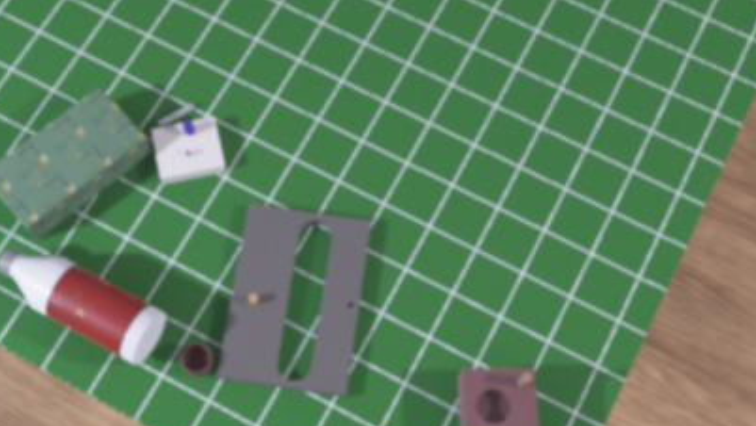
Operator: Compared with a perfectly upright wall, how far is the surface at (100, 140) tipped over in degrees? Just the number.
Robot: 90
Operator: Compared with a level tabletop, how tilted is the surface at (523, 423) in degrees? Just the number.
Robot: 0
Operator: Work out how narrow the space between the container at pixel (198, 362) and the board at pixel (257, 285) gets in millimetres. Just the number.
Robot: 7
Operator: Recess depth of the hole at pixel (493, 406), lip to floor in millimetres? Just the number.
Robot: 14
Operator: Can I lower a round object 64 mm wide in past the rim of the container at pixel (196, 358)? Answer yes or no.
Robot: no
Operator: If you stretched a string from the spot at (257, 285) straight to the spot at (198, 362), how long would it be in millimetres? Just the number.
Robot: 108
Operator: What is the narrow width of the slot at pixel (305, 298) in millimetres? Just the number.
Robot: 38
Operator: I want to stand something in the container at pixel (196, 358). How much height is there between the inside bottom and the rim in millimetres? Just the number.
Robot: 15
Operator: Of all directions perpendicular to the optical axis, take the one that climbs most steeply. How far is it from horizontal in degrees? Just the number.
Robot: 23
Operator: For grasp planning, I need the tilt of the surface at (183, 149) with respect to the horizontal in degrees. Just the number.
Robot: 2
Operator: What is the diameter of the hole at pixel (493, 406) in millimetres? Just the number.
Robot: 37
